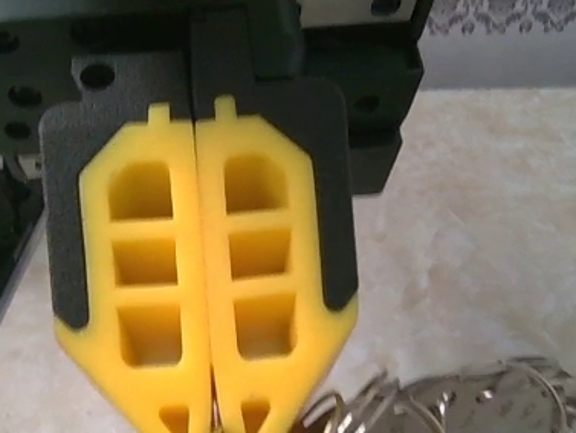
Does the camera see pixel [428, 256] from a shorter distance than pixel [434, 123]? Yes
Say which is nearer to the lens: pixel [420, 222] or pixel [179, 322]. Closer: pixel [179, 322]
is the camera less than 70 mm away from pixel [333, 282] No
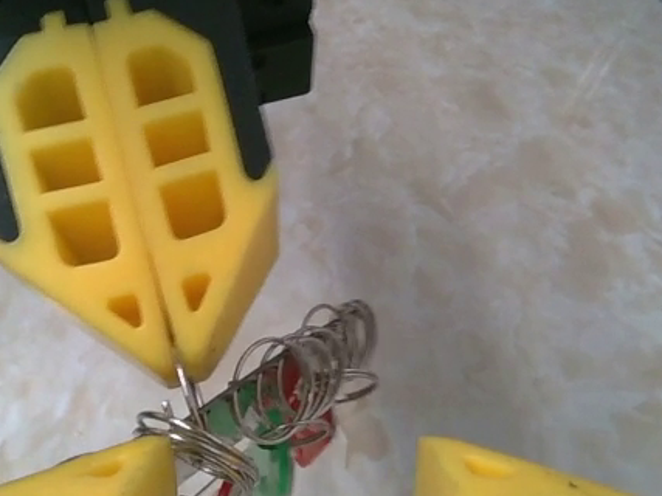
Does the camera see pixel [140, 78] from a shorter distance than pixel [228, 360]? Yes
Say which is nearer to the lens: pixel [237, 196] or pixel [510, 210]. Closer: pixel [237, 196]
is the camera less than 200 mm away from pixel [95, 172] Yes
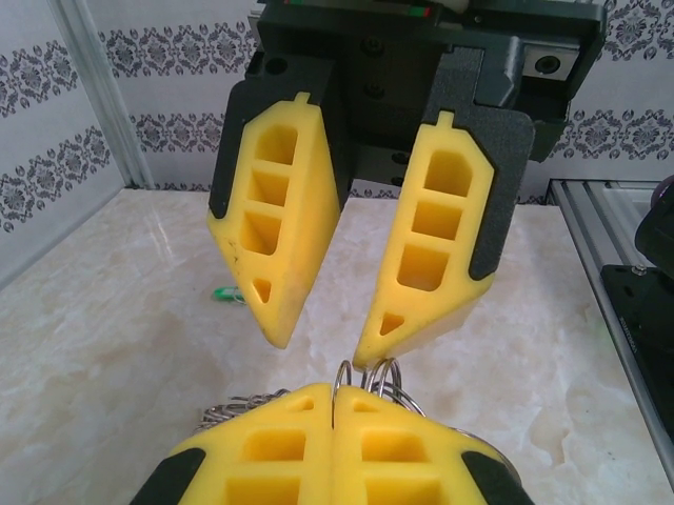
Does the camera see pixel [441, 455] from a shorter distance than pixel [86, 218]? Yes
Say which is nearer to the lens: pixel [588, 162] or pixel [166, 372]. Closer: pixel [166, 372]
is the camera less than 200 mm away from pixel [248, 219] Yes
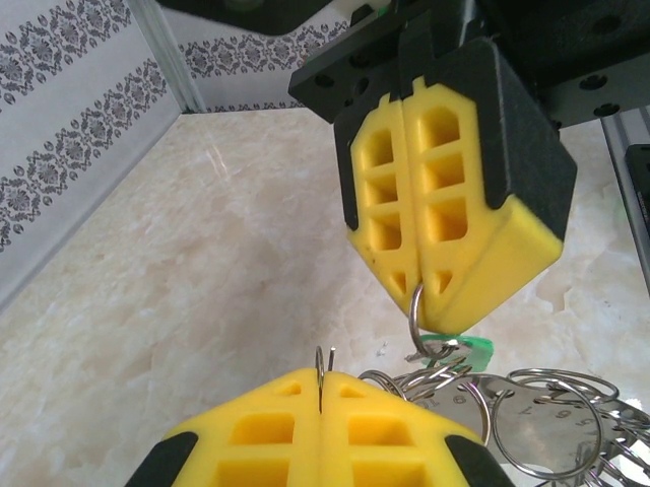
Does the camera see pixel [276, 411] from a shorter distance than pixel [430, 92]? Yes
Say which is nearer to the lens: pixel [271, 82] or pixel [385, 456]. Closer: pixel [385, 456]
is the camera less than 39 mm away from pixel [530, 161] No
